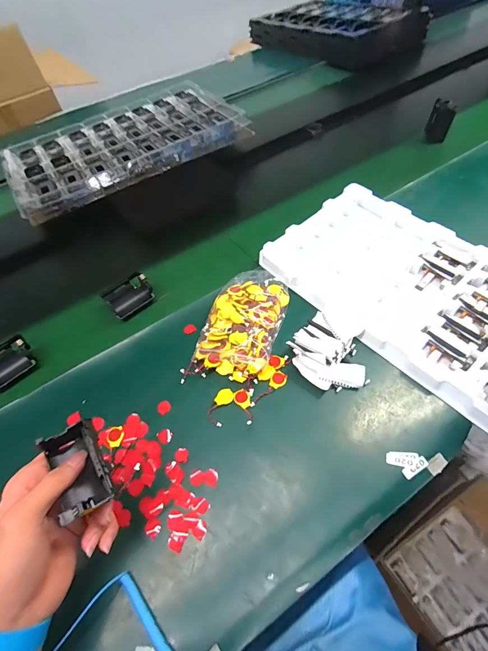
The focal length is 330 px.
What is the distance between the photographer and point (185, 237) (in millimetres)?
671

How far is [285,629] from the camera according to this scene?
449mm

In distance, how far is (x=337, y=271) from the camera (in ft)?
1.69

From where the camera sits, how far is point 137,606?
1.011 ft

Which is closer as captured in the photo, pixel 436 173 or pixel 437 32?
pixel 436 173

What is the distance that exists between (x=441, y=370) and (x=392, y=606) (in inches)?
13.48

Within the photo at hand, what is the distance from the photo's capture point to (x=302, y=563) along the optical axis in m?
0.32

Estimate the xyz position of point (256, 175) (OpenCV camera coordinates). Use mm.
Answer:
(27, -330, 731)

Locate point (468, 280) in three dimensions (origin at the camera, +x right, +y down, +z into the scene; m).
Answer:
(0.320, -0.064, 0.474)

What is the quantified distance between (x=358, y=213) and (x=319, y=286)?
185 millimetres

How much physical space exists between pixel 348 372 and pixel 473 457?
512 millimetres

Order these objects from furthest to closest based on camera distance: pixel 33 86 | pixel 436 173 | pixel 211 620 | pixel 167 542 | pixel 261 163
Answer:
pixel 33 86 > pixel 261 163 > pixel 436 173 > pixel 167 542 > pixel 211 620

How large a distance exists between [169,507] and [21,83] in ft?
4.24

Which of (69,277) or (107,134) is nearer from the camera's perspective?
(69,277)

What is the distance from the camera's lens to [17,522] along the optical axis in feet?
0.82

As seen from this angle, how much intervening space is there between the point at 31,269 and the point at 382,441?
67.6cm

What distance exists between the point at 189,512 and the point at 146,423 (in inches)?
4.53

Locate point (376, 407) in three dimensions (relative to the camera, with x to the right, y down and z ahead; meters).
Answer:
(0.159, 0.099, 0.400)

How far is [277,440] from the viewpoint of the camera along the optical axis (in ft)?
1.27

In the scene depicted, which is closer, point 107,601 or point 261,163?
point 107,601

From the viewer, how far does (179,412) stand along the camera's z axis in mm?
416

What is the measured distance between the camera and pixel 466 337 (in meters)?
0.43

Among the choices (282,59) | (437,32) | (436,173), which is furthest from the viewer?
(437,32)
